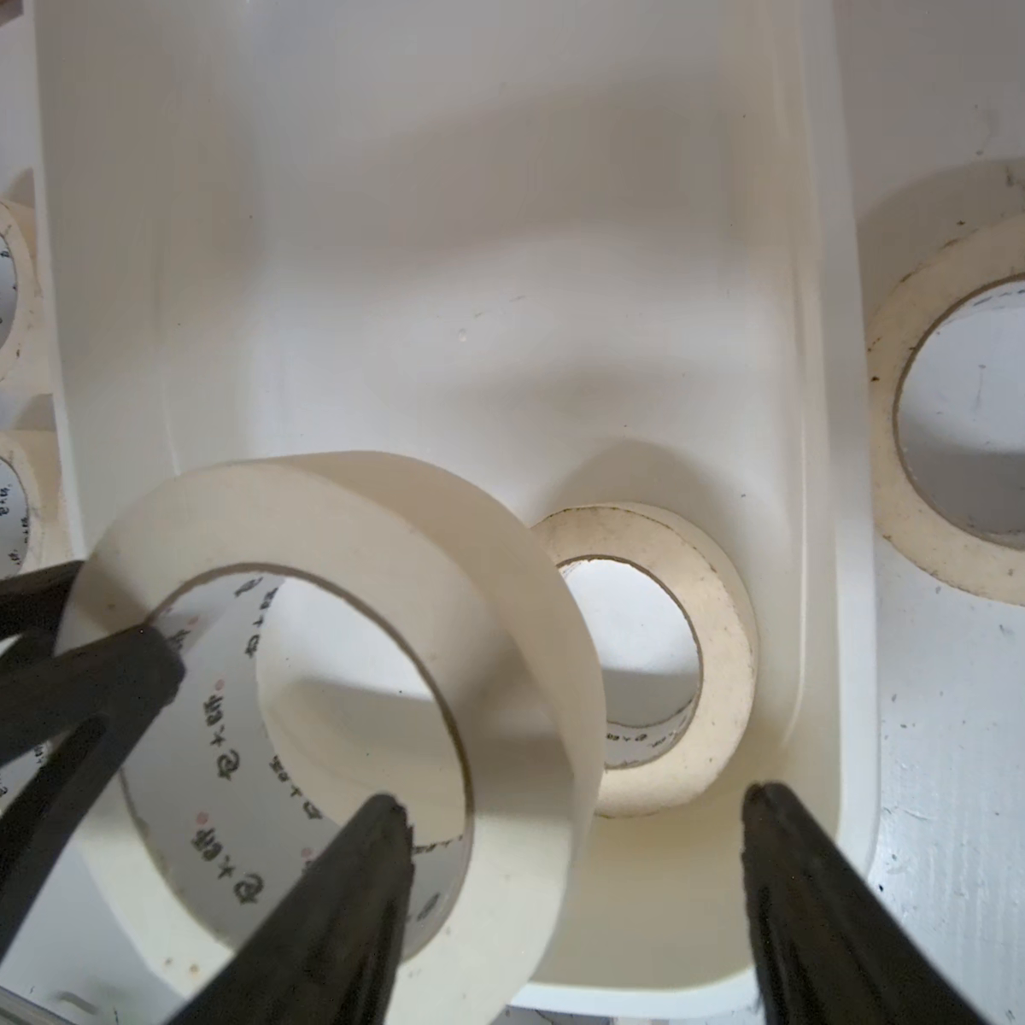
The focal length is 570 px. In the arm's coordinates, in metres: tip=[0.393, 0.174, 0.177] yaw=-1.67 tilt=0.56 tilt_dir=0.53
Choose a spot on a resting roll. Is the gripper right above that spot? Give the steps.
Resting roll: pixel (723, 621)
Going straight down, the gripper lands at: (589, 794)
Offset right in the image ≈ 0.013 m
Offset up in the image ≈ 0.008 m
Image right, in the arm's axes = (cos(yaw), sin(yaw)) = (cos(-1.67), sin(-1.67)) = (-0.099, -0.995)
Image up, in the arm's axes = (-sin(yaw), cos(yaw)) = (0.995, -0.099)
Move = offset right × image right + offset up × image up = 0.013 × (-0.099, -0.995) + 0.008 × (0.995, -0.099) = (0.007, -0.014) m
New position = tip + move = (0.393, 0.174) + (0.007, -0.014) = (0.400, 0.160) m
Distance to move = √(0.007² + (-0.014)²) = 0.016 m
Lined up (within 0.02 m)? 0.016 < 0.02, so yes
